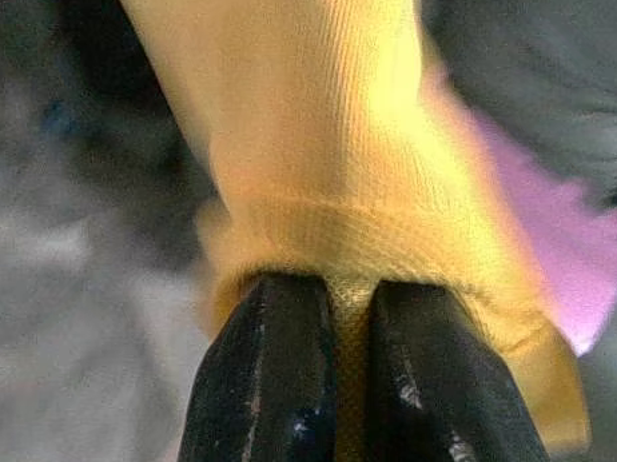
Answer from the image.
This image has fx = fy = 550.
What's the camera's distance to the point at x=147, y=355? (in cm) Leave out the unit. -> 92.3
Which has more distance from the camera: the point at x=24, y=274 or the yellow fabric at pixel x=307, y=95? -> point at x=24, y=274
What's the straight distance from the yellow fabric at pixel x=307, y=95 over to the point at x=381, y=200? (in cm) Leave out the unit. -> 2.5
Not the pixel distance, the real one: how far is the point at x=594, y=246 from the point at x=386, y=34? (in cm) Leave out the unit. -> 90.8
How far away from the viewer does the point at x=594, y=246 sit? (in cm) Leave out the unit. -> 88.0
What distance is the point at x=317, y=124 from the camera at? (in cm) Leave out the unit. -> 8.5
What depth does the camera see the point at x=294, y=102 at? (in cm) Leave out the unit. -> 9.1
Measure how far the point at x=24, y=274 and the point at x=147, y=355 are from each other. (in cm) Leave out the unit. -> 26.6
